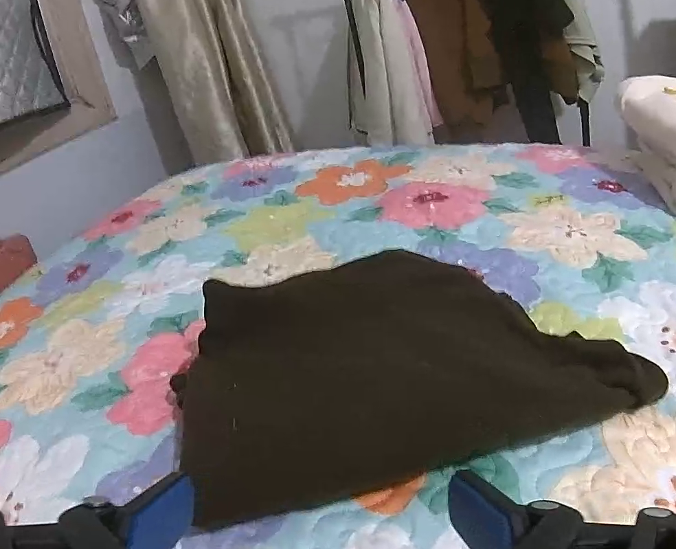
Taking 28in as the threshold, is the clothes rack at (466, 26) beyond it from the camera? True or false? True
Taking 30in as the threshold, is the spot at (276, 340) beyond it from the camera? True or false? False
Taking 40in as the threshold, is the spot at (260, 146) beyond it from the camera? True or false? True
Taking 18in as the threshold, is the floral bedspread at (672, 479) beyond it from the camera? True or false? False
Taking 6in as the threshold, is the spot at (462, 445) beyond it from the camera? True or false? True
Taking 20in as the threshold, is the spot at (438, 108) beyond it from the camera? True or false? True
